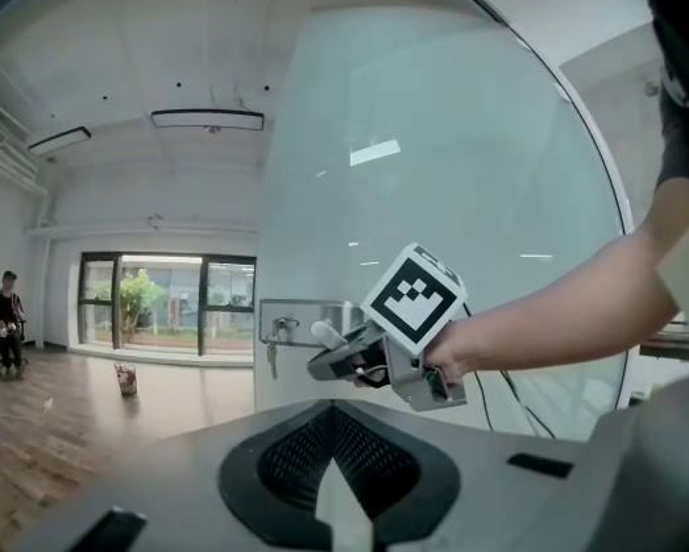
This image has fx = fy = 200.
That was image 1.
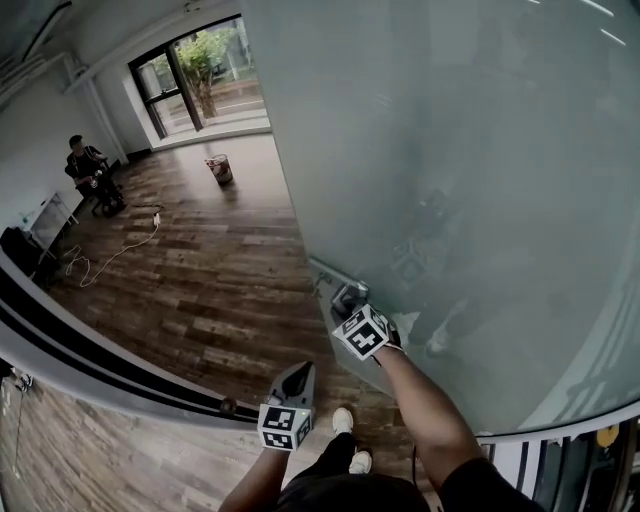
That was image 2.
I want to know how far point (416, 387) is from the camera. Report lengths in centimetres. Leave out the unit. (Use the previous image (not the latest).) 16.9
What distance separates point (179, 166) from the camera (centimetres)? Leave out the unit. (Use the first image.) 252.6
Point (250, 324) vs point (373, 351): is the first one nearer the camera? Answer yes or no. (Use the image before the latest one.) no
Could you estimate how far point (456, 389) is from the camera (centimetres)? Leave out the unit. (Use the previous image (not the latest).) 17.4
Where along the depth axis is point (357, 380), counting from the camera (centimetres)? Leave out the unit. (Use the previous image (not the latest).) 21.0
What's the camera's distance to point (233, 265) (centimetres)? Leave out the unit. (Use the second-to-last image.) 320.5
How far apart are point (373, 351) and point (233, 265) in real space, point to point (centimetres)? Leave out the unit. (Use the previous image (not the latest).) 361.6
